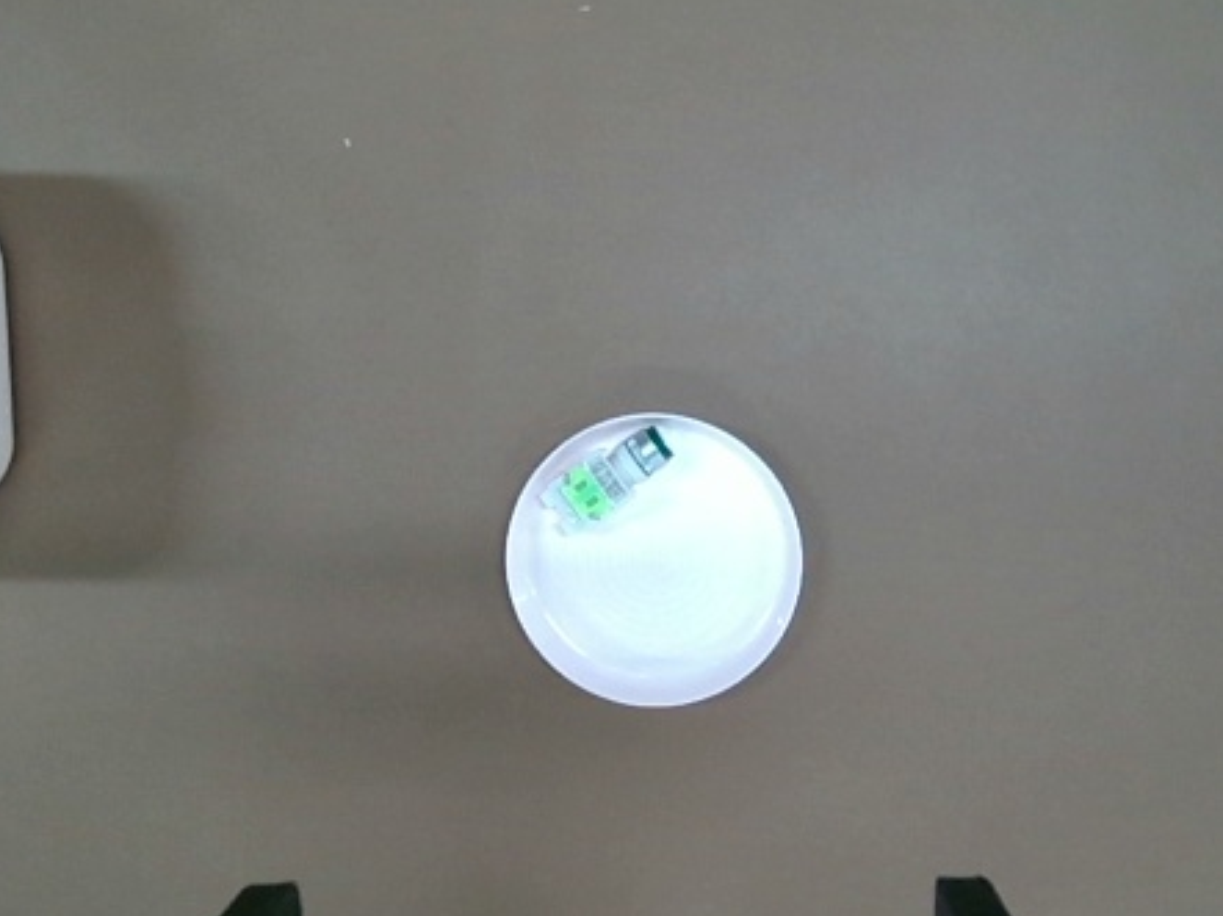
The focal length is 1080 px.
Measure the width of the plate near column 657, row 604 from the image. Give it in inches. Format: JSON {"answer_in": 7.2}
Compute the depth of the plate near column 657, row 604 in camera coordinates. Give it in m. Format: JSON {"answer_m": 0.683}
